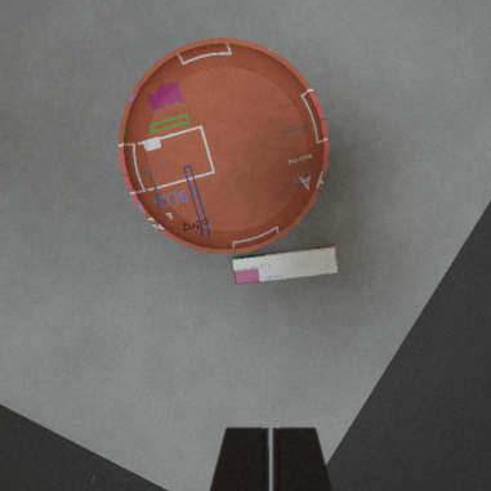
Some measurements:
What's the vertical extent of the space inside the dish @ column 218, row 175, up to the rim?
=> 0.015 metres
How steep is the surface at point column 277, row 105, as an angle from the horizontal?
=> 0 deg
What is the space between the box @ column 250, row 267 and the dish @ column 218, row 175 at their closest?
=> 0.008 metres
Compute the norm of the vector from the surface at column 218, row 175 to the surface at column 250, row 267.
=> 0.063 metres
